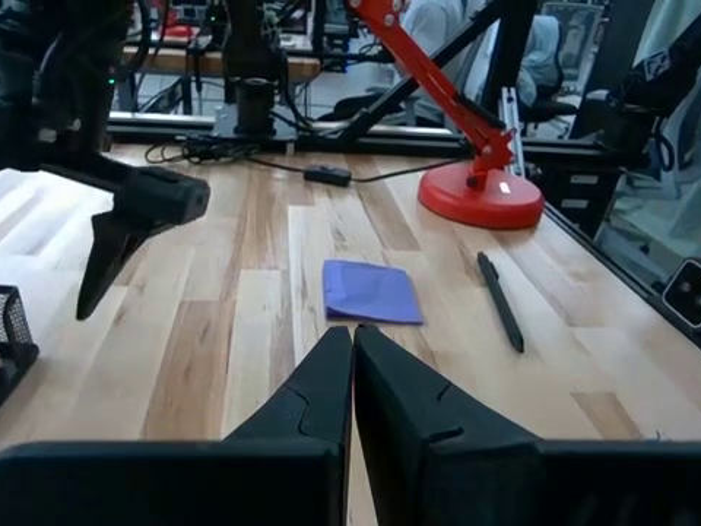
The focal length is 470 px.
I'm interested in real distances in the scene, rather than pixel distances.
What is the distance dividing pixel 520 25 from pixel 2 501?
2.677 feet

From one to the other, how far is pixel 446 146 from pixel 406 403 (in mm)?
722

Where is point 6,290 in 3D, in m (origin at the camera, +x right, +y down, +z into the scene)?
(-0.212, 0.017, 0.274)

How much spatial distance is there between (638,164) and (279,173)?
0.605m

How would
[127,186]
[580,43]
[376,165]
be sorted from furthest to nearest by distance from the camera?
1. [580,43]
2. [376,165]
3. [127,186]

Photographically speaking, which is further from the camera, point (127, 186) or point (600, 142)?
point (600, 142)

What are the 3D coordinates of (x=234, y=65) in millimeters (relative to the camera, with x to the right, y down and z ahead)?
(-162, -275, 646)

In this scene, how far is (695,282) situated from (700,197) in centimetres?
236.7

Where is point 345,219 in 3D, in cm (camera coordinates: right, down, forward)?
(-0.7, -4.7, 52.3)

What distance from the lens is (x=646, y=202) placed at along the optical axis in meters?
2.633

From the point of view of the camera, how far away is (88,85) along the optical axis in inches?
9.04

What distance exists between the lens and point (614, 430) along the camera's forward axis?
30.1 centimetres

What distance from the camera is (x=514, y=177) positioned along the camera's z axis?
0.616 meters

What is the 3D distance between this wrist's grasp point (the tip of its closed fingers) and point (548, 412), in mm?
245

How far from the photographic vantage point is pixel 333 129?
72.7 cm

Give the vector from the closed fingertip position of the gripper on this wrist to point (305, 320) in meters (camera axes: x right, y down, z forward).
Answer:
(-0.037, 0.024, 0.252)

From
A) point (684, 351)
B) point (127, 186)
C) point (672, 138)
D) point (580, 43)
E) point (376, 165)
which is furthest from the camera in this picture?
point (580, 43)

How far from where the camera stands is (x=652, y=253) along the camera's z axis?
239.3 cm

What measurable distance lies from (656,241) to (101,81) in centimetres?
282.7

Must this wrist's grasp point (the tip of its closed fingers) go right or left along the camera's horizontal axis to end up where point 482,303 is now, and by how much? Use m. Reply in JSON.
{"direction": "right", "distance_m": 0.109}

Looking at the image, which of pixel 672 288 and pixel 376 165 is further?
pixel 376 165

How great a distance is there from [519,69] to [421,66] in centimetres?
33.1

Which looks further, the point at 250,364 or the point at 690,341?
the point at 690,341

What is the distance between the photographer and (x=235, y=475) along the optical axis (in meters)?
0.035

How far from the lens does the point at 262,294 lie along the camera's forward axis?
15.12 inches

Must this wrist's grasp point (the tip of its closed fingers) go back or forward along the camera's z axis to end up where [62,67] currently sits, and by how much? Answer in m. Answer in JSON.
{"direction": "forward", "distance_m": 0.109}

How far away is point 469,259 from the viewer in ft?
1.556
